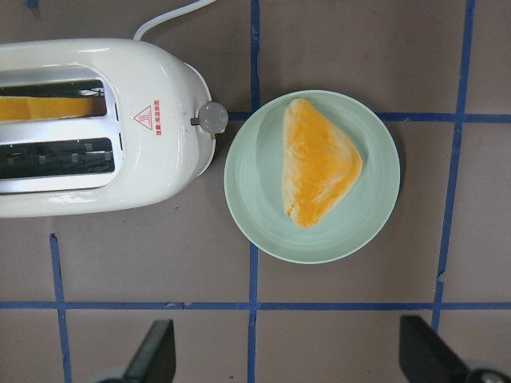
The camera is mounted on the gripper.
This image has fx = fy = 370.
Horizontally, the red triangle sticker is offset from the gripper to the left.
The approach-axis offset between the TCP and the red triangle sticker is 12 cm.
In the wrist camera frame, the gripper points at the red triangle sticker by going up.
